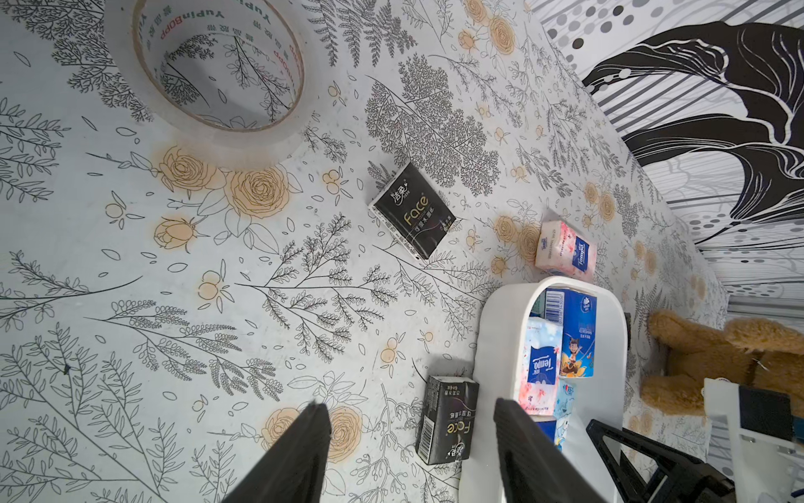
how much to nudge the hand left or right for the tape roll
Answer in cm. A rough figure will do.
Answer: About 13 centimetres left, I think.
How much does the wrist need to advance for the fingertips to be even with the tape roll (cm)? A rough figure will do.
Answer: 16 centimetres more.
